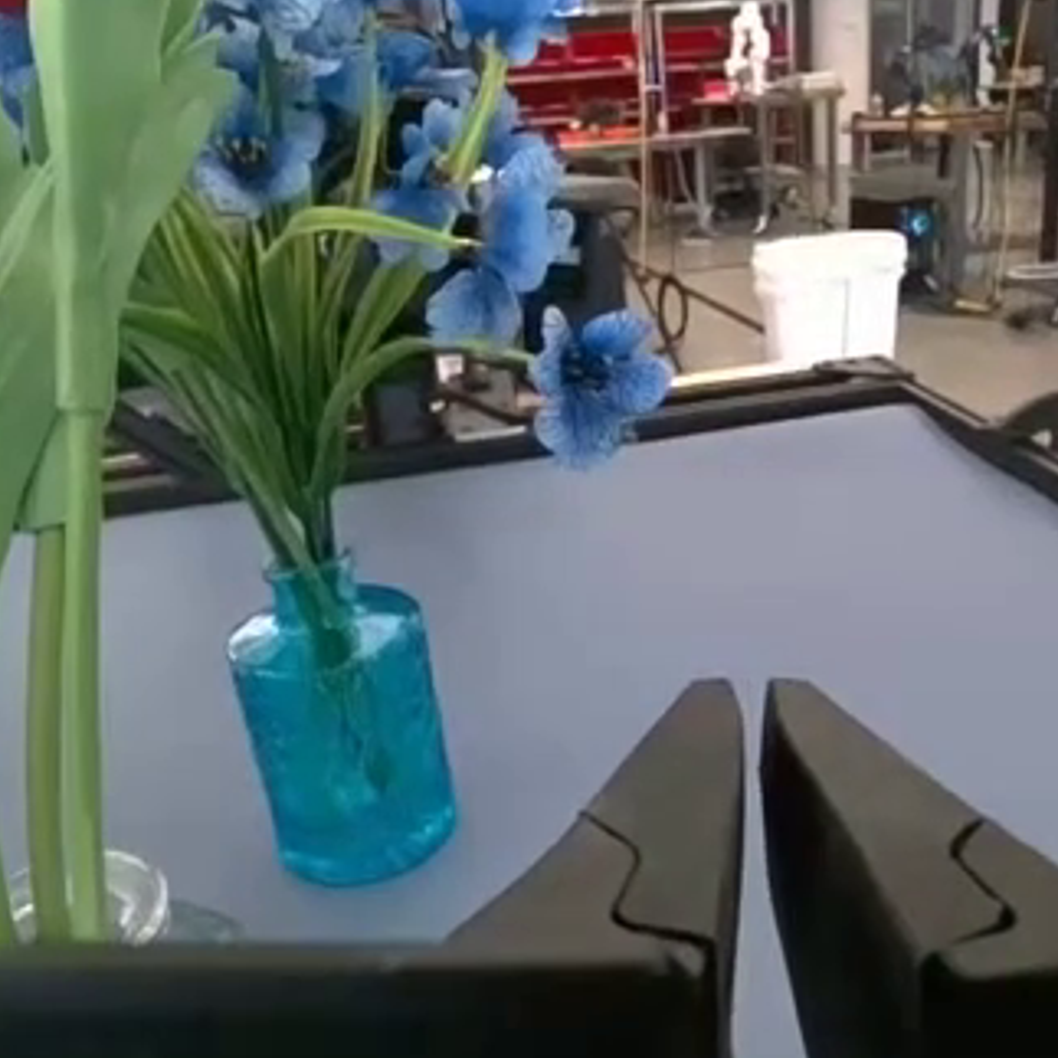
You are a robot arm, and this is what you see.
For the blue vase to come late in a sideways sweep across the picture, which side should the sweep start on, left or right? Answer in JSON.
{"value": "right"}
Should the camera swing left or right to bring the blue vase toward the centre of the view? Answer in JSON.
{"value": "left"}
